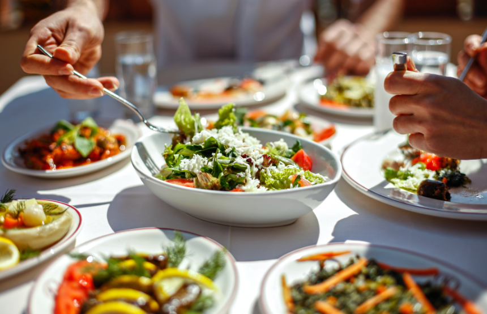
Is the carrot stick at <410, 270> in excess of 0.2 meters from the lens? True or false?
true

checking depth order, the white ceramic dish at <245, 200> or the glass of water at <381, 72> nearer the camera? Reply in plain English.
Comparing the white ceramic dish at <245, 200> and the glass of water at <381, 72>, the smaller distance from the camera belongs to the white ceramic dish.

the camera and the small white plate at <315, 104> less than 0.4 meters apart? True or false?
false

